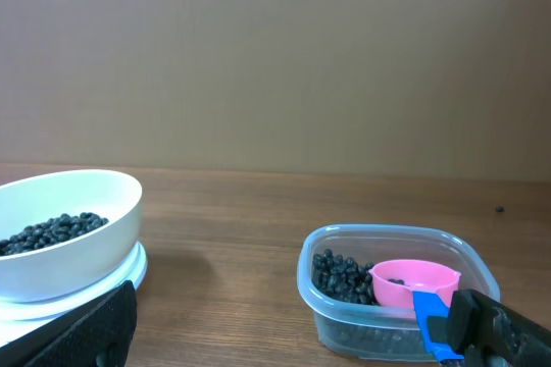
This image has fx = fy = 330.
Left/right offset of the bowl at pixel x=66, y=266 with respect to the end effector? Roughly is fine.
Approximately 7 inches left.
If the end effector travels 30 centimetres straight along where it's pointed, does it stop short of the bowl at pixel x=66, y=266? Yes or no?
no
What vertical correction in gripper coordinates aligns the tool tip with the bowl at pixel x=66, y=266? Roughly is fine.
Shift 4 inches down.
